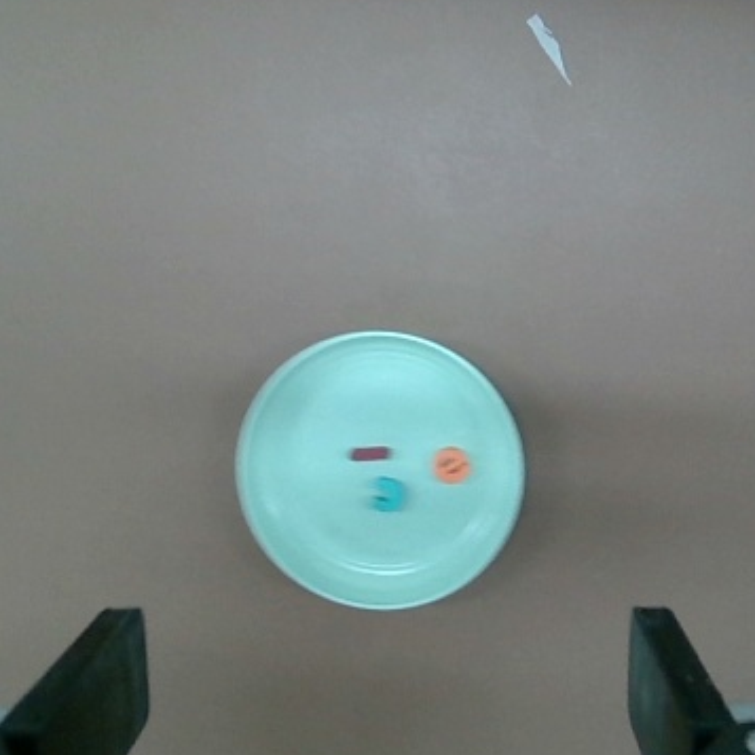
From where this photo was taken, how far away is the pale mint-green plate at (x=373, y=544)?
A: 10.0 in
B: 35.5 in
C: 23.3 in
D: 15.3 in
Answer:
C
Looking down from my wrist, is the pale mint-green plate at (x=373, y=544) off to my left?
A: Yes
B: No
Answer:
A
